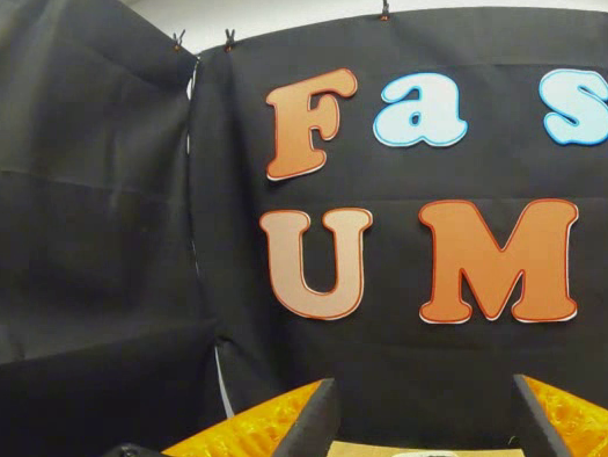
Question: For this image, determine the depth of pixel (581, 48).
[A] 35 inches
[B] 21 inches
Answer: [B] 21 inches

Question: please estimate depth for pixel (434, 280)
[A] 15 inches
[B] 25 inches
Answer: [B] 25 inches

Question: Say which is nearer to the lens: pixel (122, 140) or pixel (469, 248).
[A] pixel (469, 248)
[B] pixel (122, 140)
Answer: [A] pixel (469, 248)

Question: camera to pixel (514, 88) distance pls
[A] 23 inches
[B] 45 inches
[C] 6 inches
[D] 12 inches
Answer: [A] 23 inches

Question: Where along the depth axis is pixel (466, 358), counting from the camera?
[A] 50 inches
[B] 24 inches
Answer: [B] 24 inches

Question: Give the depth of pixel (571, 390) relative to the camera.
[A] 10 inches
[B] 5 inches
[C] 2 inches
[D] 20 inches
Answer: [D] 20 inches

